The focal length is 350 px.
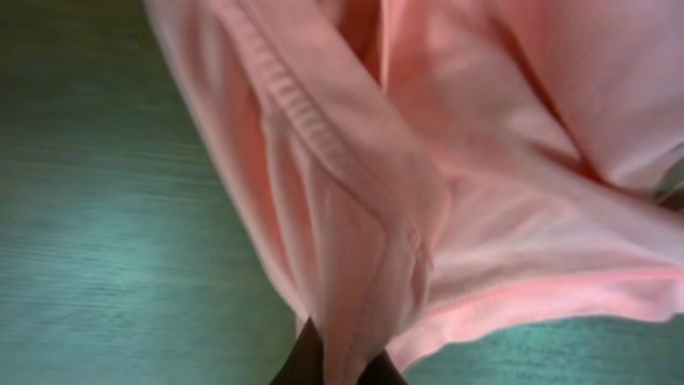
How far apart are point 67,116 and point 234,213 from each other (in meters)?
0.06

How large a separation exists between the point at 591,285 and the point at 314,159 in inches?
4.06

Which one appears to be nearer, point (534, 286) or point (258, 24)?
point (258, 24)

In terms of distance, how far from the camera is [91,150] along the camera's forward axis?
0.11 m

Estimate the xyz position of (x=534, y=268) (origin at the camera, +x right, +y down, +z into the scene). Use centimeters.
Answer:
(6.4, 2.5, 11.5)

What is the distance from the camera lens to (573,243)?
4.36 inches

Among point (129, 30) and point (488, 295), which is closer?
point (129, 30)

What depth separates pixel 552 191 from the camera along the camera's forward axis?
0.10m

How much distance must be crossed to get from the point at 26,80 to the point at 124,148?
0.104 ft

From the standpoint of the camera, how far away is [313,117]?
0.324 feet

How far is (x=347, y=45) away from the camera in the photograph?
95 mm

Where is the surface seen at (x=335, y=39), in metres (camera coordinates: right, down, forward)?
(-0.002, -0.042, 0.093)

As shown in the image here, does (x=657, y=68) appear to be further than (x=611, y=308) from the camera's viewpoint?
No

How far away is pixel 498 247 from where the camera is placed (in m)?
0.11

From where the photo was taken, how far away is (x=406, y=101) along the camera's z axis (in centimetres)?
10.0

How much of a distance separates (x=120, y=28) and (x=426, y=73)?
0.281 ft

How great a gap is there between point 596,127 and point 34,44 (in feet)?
0.53

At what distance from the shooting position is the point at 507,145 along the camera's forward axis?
3.99 inches

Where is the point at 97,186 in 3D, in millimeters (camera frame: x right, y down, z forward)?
(-79, -2, 111)

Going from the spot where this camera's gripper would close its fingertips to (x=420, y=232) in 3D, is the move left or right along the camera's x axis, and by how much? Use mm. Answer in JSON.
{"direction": "right", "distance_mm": 25}

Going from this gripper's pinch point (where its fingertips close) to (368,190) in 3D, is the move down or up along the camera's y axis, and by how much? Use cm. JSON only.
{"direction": "up", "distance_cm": 3.4}

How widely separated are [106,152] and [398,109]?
9.0 centimetres

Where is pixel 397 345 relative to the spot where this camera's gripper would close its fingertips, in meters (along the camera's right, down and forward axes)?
(0.021, 0.022, 0.032)

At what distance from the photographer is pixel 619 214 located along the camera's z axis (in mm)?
106

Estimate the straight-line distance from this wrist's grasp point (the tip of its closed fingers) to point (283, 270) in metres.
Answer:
0.03
